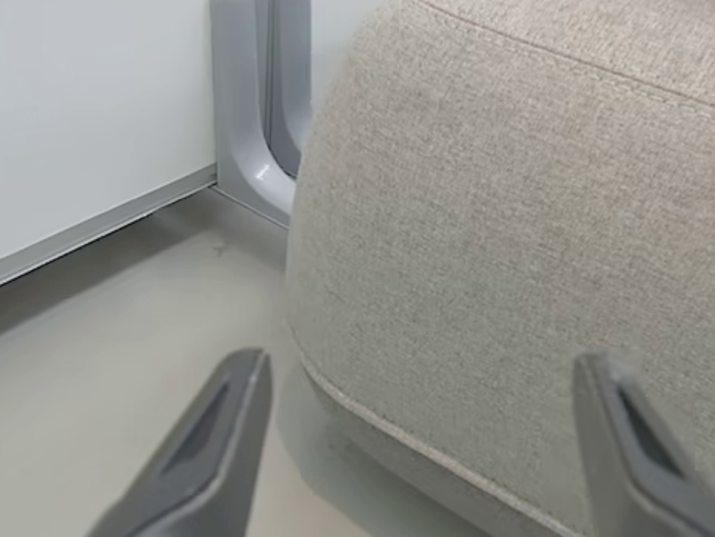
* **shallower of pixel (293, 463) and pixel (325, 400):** pixel (325, 400)
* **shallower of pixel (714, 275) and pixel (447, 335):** pixel (714, 275)
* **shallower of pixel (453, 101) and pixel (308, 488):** pixel (453, 101)
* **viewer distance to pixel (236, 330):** 628 millimetres
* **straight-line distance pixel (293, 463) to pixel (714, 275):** 338 millimetres
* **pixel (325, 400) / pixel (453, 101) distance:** 199 millimetres
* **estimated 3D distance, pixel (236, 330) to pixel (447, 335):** 313 millimetres
